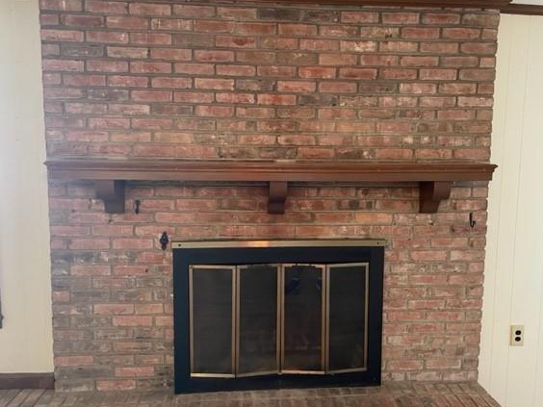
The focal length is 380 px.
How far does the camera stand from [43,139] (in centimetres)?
197

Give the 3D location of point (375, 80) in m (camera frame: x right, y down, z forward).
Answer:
(0.54, -0.64, 1.94)

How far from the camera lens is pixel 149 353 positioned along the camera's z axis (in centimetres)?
199

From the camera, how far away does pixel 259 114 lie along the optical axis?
192cm

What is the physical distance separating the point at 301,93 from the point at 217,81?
434 millimetres

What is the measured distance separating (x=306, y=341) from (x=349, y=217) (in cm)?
70

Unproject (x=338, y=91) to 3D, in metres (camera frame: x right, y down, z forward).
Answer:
(0.35, -0.58, 1.94)

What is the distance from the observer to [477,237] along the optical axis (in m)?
2.05

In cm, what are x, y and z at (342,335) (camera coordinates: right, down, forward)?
(39, 72, 204)

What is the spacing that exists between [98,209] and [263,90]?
1.03 metres

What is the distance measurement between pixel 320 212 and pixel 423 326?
0.86m

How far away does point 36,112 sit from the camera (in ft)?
6.45

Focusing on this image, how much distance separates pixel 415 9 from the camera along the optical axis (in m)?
1.92

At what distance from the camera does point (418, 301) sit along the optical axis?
205 cm

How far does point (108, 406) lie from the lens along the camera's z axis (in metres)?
1.87

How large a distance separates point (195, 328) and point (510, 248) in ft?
6.05

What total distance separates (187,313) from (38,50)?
1.55 metres

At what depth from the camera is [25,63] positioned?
195cm
